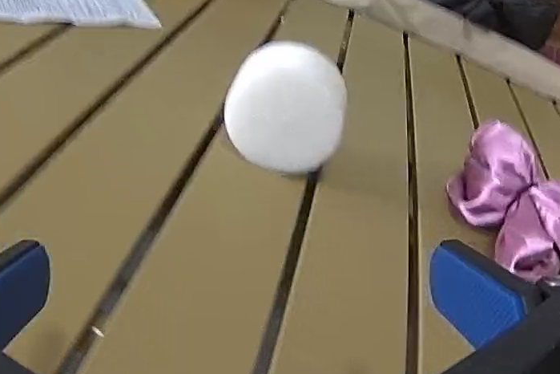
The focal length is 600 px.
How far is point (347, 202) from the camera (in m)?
0.312
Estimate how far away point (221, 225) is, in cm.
26.6
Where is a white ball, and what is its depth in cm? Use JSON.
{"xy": [287, 95], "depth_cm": 29.5}
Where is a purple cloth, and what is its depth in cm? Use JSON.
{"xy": [549, 229], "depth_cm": 27.7}
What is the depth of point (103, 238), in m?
0.236
